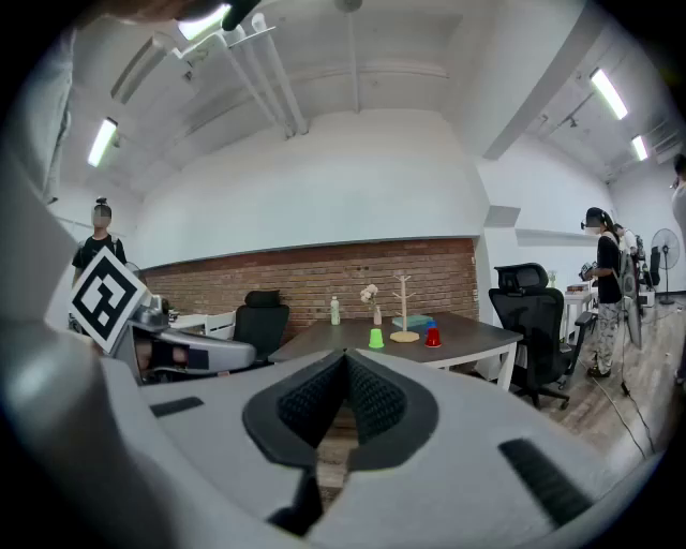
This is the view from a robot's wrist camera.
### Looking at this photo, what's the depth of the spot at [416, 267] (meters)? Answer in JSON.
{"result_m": 1.38}

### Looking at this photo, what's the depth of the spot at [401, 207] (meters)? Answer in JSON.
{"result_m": 1.31}

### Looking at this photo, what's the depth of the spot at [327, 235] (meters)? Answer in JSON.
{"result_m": 1.37}

